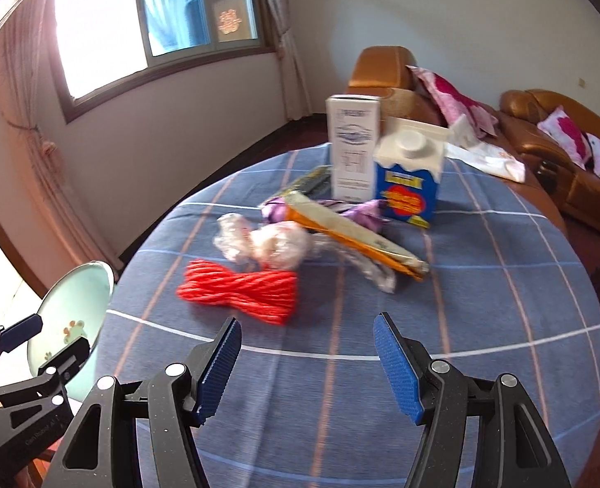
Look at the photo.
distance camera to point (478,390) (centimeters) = 6.0
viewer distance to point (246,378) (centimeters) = 16.9
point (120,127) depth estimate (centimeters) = 94.4
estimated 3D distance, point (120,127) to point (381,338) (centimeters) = 140.9
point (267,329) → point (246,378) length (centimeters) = 4.6
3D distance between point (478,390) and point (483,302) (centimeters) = 16.2
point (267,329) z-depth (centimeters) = 20.0
